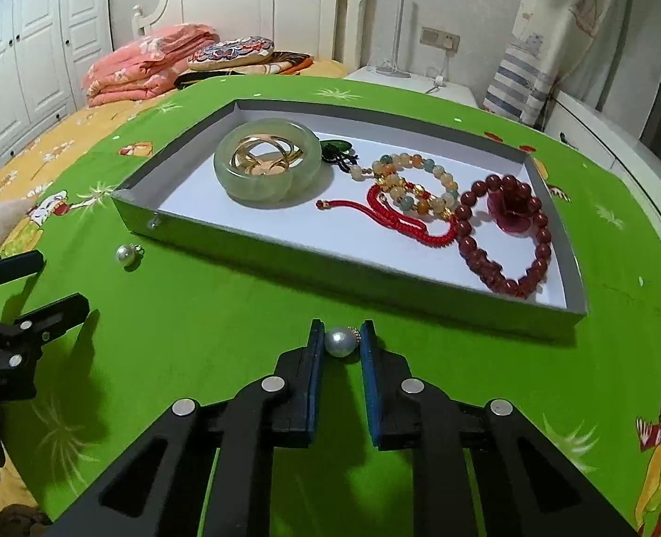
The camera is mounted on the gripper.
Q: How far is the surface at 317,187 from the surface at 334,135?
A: 8.6 centimeters
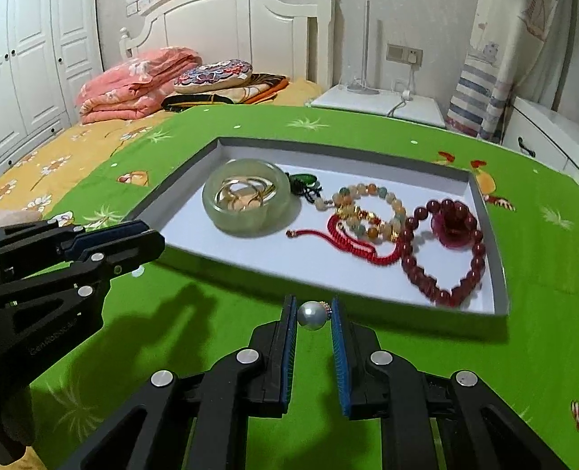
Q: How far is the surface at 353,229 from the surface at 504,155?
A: 34.3 centimeters
